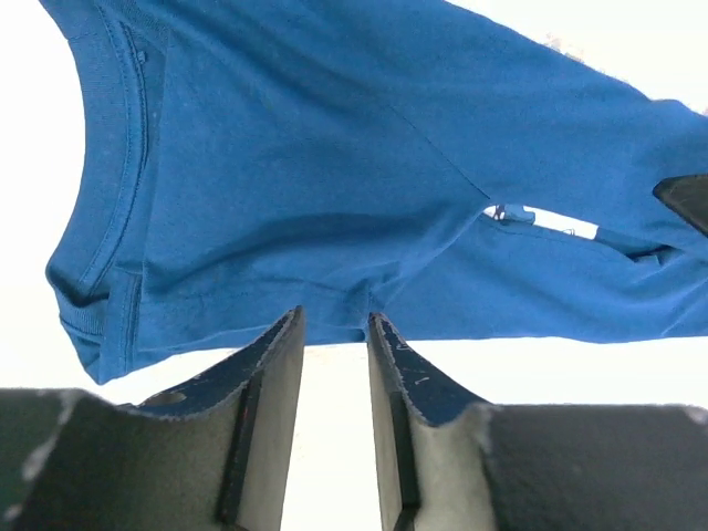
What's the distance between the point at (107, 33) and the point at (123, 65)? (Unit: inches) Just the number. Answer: 0.5
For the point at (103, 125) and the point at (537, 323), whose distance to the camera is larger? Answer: point at (537, 323)
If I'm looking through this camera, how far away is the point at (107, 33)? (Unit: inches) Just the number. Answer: 7.5
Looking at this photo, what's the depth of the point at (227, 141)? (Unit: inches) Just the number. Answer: 8.7
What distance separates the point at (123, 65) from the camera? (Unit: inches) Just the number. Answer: 7.8
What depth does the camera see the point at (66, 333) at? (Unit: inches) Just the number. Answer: 9.6
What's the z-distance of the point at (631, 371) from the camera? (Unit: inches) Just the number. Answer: 17.7
